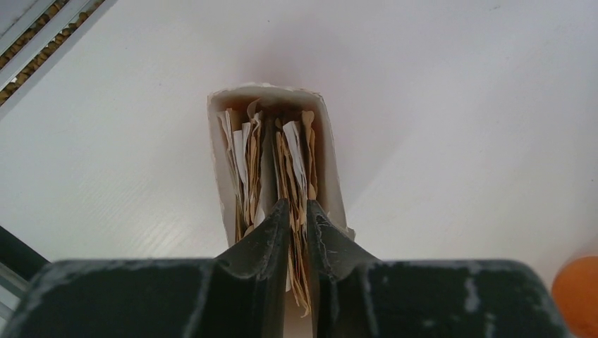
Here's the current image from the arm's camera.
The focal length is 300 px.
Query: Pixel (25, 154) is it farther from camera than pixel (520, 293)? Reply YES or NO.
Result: YES.
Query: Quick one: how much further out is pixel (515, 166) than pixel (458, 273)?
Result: 27.4 cm.
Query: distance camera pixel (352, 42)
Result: 27.5 cm.
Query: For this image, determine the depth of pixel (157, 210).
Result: 26.7 cm.
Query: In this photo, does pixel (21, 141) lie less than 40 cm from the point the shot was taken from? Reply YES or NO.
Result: YES.
